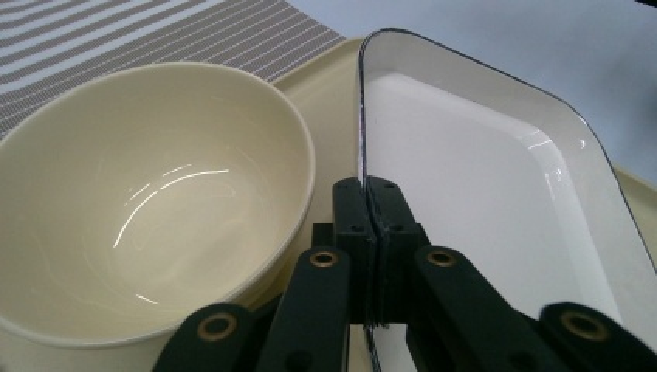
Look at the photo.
closer: the spot at (589, 56) or the spot at (120, 310) - the spot at (120, 310)
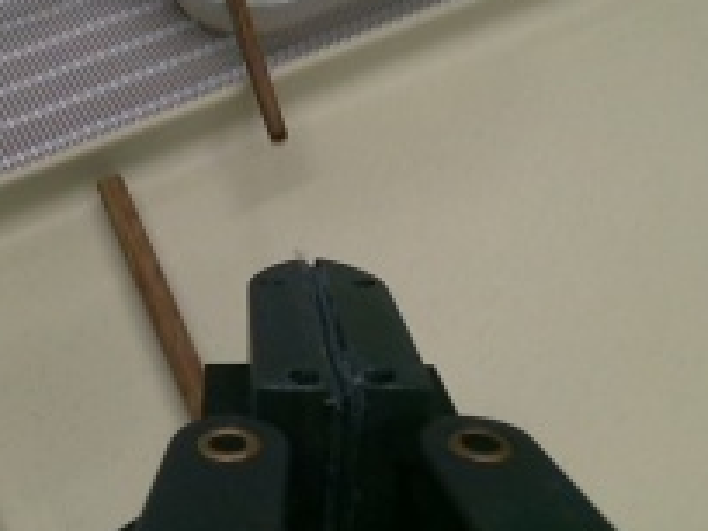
closer: the spot at (525, 213) or the spot at (466, 43) - the spot at (525, 213)
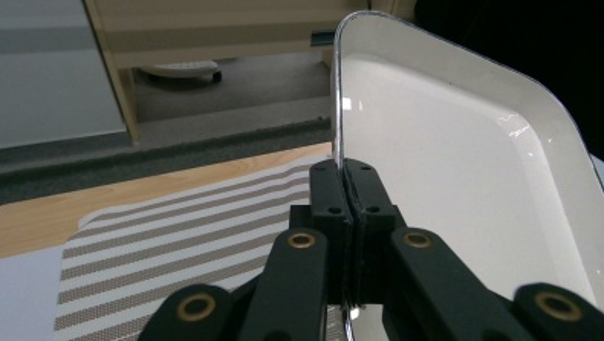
closer: the spot at (372, 6) or the spot at (25, 22) - the spot at (25, 22)
